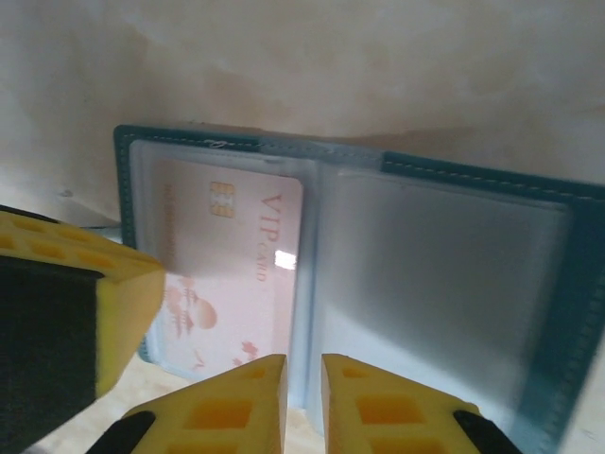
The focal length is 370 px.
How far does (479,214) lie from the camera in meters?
0.107

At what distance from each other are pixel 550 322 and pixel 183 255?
0.394 ft

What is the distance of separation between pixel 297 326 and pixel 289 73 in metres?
0.083

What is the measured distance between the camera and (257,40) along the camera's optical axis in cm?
11.4

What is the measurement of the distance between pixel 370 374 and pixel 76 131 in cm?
14.4

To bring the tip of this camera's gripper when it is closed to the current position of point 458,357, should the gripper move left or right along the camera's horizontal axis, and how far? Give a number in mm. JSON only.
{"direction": "right", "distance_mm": 51}

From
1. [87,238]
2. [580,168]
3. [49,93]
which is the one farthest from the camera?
[49,93]

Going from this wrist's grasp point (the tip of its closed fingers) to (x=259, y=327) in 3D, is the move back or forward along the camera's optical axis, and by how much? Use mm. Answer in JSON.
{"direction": "forward", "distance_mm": 40}

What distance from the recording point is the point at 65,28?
0.135 m

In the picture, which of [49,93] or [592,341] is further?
[49,93]

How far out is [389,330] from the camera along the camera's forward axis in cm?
12.6

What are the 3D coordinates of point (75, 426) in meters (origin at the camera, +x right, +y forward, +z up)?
(-0.131, 0.211, -0.112)

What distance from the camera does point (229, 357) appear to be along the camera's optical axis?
14.1 centimetres

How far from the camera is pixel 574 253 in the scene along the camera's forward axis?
0.101 metres

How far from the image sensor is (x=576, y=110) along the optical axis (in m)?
0.093

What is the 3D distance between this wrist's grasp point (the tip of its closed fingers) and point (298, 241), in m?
0.041

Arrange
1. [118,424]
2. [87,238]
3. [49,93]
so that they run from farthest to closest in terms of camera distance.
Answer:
[49,93] → [87,238] → [118,424]

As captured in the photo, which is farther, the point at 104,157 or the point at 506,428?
the point at 104,157

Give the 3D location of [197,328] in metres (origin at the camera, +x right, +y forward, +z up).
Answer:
(-0.040, 0.142, -0.037)

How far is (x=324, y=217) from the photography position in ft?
0.393

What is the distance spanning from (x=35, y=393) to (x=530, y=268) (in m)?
0.131

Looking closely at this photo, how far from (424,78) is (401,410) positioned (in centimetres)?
8.4

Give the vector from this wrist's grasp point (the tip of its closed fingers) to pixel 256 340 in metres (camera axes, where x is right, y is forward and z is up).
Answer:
(-0.017, 0.042, -0.005)

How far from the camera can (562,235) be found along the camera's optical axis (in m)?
0.101

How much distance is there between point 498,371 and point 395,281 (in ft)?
0.143

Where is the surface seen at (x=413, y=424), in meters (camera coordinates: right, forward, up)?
(0.018, 0.060, -0.032)

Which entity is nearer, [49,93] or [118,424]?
[118,424]
